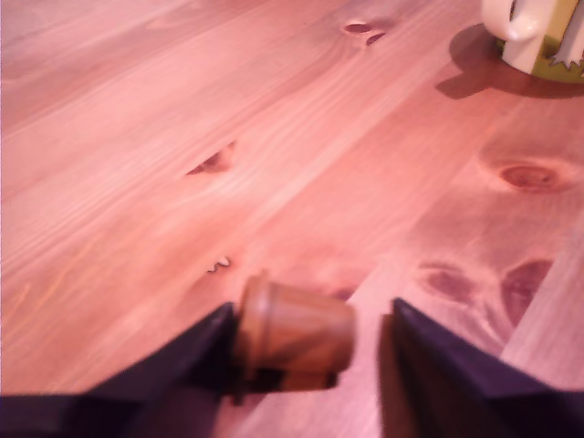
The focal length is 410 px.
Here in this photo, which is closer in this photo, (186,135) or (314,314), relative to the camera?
(314,314)

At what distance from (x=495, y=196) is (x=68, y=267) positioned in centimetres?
16.9

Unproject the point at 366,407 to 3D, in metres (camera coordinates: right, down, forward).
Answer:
(0.021, 0.053, 0.119)

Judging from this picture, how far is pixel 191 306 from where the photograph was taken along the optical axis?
0.466 feet

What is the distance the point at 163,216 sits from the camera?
0.553ft

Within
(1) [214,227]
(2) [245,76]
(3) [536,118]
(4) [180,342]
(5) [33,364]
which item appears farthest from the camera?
(2) [245,76]

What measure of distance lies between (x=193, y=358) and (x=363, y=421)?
0.179ft

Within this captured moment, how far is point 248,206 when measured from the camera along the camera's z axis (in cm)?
17.0

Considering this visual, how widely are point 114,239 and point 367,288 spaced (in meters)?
0.099

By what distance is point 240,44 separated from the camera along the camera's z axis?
25.7 centimetres

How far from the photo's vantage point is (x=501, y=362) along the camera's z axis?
86 millimetres

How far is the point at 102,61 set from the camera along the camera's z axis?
25.0cm

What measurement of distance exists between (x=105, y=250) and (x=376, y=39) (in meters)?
0.199

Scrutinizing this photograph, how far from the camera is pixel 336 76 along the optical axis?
230mm

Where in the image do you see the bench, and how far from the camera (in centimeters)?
[137,136], 20.3 centimeters

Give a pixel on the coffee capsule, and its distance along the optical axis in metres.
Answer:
[294, 334], 0.111 metres

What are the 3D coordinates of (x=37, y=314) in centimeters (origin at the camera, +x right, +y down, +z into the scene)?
(-8.8, 3.2, 14.2)

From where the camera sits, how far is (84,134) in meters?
0.205

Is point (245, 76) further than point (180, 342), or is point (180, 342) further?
point (245, 76)
